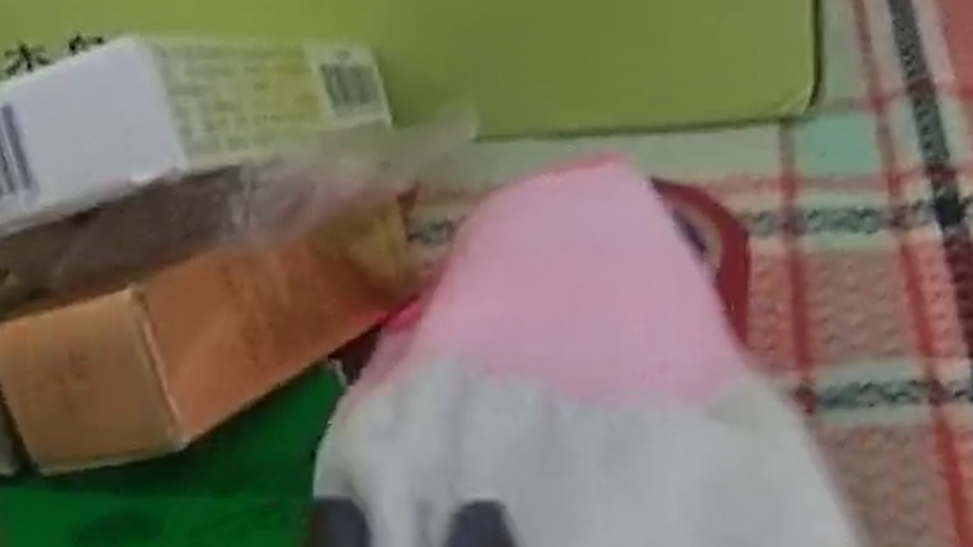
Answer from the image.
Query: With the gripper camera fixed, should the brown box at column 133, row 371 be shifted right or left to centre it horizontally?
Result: Right.
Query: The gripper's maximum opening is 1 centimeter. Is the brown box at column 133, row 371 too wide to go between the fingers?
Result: Yes.
